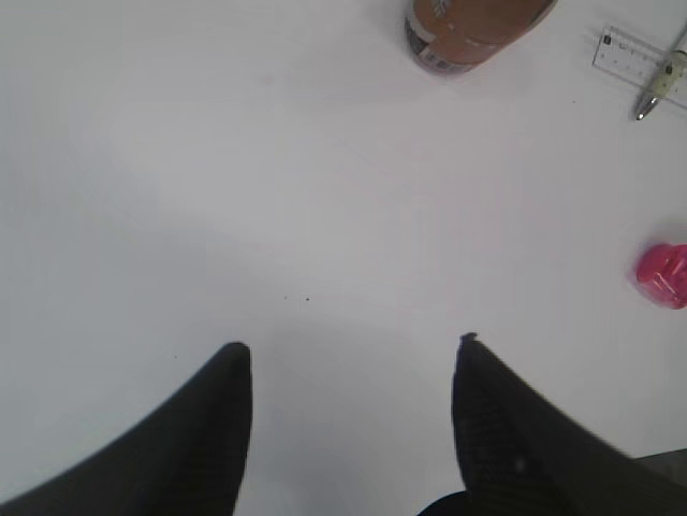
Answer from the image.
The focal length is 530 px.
From the wrist cam's point of view, where is the pen relative to the gripper's aim, horizontally and vertically?
Answer: 211 mm to the right, 52 mm up
How far is the fingertip position from the bottle at (661, 269)?
Answer: roughly 300 mm
The pen — depth?
Answer: roughly 350 mm
